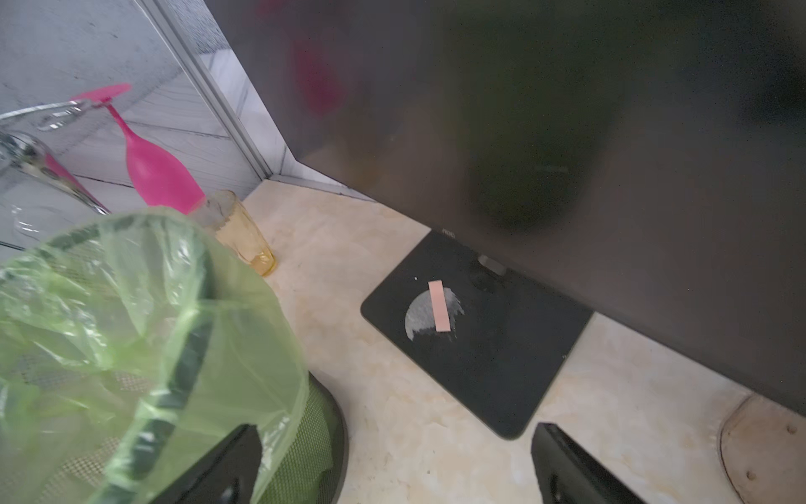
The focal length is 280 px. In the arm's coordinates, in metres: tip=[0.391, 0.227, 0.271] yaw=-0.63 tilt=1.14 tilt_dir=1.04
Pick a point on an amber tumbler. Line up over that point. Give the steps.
Amber tumbler: at (244, 235)
Where the gripper would land: (452, 474)
Offset right in the picture ≈ -0.288 m
Offset up in the picture ≈ 0.284 m
Picture right, in the arm's axes = (cos(yaw), sin(yaw)) = (cos(-0.63), sin(-0.63)) = (0.808, -0.589)
Picture up, in the arm's axes = (-sin(yaw), cos(yaw)) = (0.589, 0.808)
Move = offset right · picture right + offset up · picture up = -0.288 · (0.808, -0.589) + 0.284 · (0.589, 0.808) = (-0.065, 0.399) m
Target = tip + move = (0.391, 0.227) + (-0.065, 0.399) = (0.326, 0.626) m
Distance to move = √((-0.065)² + 0.399²) = 0.404 m
Already lined up (within 0.02 m)? 0.404 ≥ 0.02, so no
